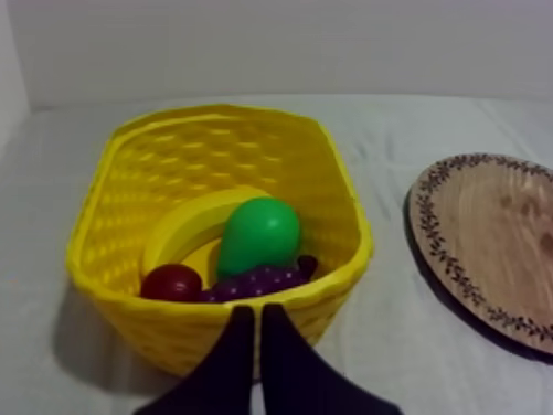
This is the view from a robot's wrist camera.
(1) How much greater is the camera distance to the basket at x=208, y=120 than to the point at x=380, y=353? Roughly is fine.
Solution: ~76 mm
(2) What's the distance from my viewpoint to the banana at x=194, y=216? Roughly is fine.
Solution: ~387 mm
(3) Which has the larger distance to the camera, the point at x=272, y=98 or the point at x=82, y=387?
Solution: the point at x=272, y=98
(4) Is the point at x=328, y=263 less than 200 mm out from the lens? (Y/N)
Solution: N
